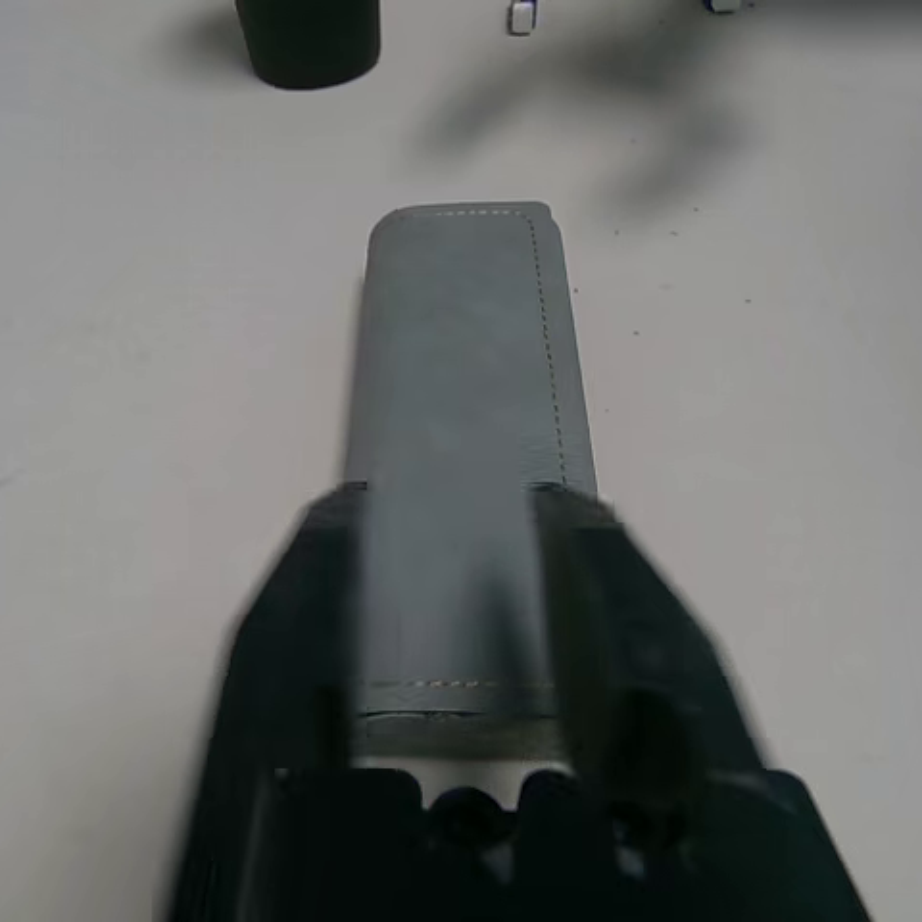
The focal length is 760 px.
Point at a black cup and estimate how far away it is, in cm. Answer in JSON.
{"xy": [306, 43], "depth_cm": 31.4}
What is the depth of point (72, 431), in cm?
21.7
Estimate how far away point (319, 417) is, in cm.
21.1
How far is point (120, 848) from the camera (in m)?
0.15
